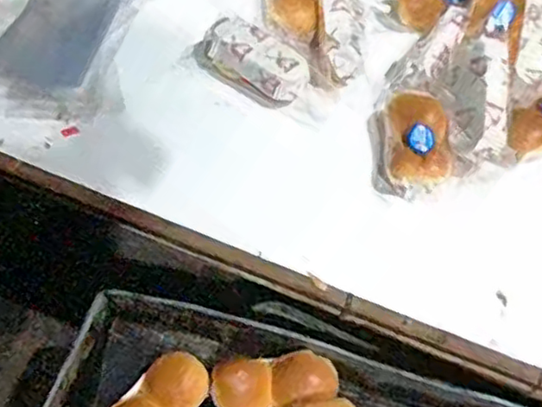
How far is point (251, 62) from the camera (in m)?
0.798
